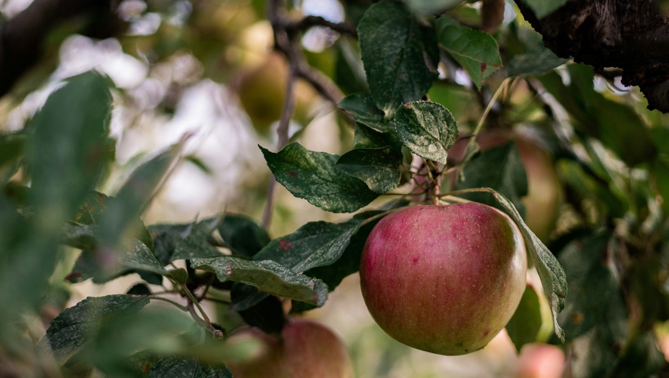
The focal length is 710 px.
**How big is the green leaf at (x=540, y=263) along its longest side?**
6.6 cm.

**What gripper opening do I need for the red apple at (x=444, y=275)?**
6.8 cm.

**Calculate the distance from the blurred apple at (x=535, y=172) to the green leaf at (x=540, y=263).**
17.3 cm.

